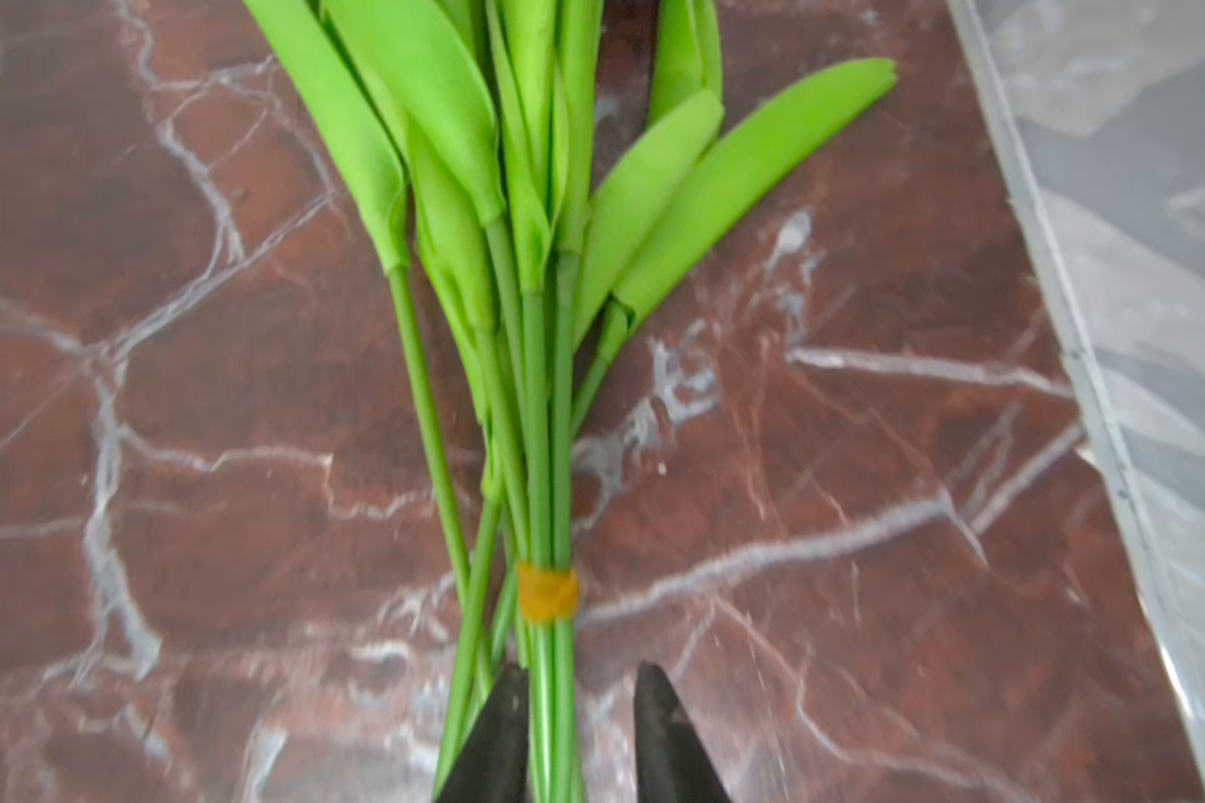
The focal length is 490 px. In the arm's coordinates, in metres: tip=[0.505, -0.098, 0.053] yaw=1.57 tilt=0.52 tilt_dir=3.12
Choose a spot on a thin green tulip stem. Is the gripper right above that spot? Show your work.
Thin green tulip stem: pixel (415, 362)
Going straight down, the gripper lands at: (569, 639)
Gap right in the picture ≈ -0.038 m
Gap up in the picture ≈ 0.062 m
Picture right, in the arm's axes = (cos(yaw), sin(yaw)) = (cos(1.57), sin(1.57)) = (0.001, 1.000)
Picture up, in the arm's axes = (-sin(yaw), cos(yaw)) = (-1.000, 0.001)
Move = gap right * picture right + gap up * picture up = -0.038 * (0.001, 1.000) + 0.062 * (-1.000, 0.001) = (-0.062, -0.038) m
Target = tip + move = (0.505, -0.098) + (-0.062, -0.038) = (0.443, -0.136) m
Length of the move = sqrt((-0.062)^2 + (-0.038)^2) = 0.073 m
Lined up (within 0.02 m)? 0.073 >= 0.02, so no
